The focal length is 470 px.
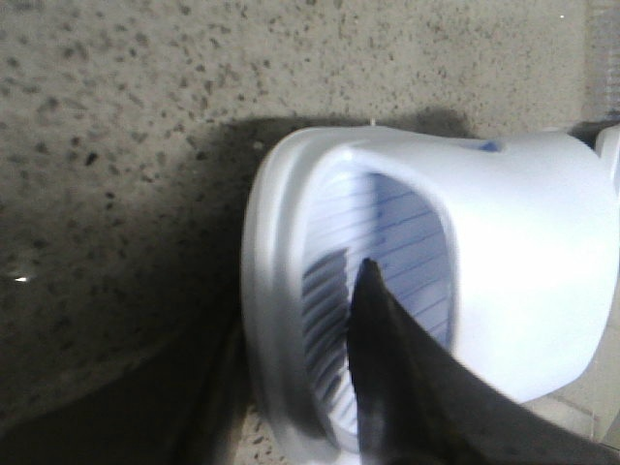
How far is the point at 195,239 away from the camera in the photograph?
0.115 m

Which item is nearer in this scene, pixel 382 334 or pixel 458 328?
pixel 382 334

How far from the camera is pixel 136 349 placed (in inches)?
4.18

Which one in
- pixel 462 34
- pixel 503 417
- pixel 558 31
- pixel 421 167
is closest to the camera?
pixel 503 417

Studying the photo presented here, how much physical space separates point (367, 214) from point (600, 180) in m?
0.086

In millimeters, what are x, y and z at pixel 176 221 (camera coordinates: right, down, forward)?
(-31, 2, 111)

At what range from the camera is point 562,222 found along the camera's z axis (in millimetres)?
145

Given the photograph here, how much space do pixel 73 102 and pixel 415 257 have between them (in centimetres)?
11.1

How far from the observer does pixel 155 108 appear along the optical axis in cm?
10.6

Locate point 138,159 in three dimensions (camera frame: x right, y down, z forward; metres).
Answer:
(-0.038, -0.011, 0.104)

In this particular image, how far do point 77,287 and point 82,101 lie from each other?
0.122 ft

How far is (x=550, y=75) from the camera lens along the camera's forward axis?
0.882ft

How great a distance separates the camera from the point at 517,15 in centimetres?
23.3

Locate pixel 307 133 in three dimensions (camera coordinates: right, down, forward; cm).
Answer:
(-0.1, -2.1, 13.0)

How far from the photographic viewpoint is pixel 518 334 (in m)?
0.138

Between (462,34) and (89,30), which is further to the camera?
(462,34)

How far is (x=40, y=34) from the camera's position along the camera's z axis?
0.291 ft

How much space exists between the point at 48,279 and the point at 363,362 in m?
0.068

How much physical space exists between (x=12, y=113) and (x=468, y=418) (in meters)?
0.091

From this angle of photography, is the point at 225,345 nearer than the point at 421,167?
Yes

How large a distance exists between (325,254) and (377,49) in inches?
2.95

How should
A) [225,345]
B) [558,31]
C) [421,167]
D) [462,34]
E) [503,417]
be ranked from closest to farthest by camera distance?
1. [503,417]
2. [225,345]
3. [421,167]
4. [462,34]
5. [558,31]

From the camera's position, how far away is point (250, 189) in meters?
0.125
